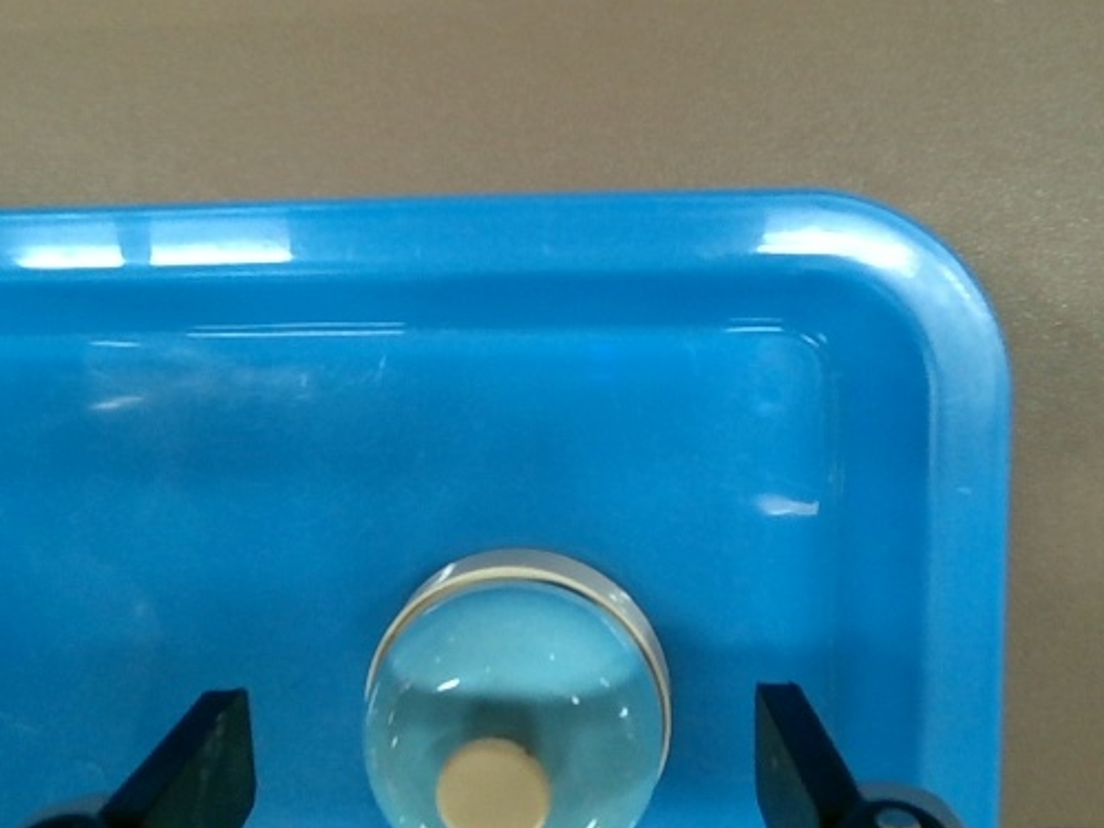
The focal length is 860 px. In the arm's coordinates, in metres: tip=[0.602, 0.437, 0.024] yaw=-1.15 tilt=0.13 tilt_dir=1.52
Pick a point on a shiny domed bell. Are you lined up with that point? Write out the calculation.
Shiny domed bell: at (519, 718)
Spot straight below the gripper: (503, 700)
Offset right in the image ≈ 0.005 m
Offset up in the image ≈ 0.002 m
Image right, in the arm's axes = (cos(yaw), sin(yaw)) = (cos(-1.15), sin(-1.15)) = (0.408, -0.913)
Image up, in the arm's axes = (-sin(yaw), cos(yaw)) = (0.913, 0.408)
Move = offset right × image right + offset up × image up = 0.005 × (0.408, -0.913) + 0.002 × (0.913, 0.408) = (0.004, -0.004) m
Target = tip + move = (0.602, 0.437) + (0.004, -0.004) = (0.606, 0.433) m
Distance to move = √(0.004² + (-0.004)²) = 0.006 m
Lined up (within 0.02 m)? 0.006 < 0.02, so yes
